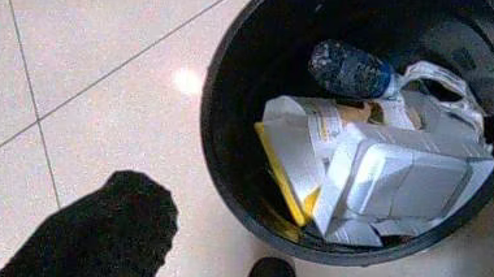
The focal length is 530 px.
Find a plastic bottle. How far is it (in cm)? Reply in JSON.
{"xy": [341, 68], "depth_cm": 47.8}
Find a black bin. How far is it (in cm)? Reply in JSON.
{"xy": [404, 3], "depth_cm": 45.8}
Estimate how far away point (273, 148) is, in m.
0.461
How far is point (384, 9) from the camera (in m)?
0.475
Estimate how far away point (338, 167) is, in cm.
42.2
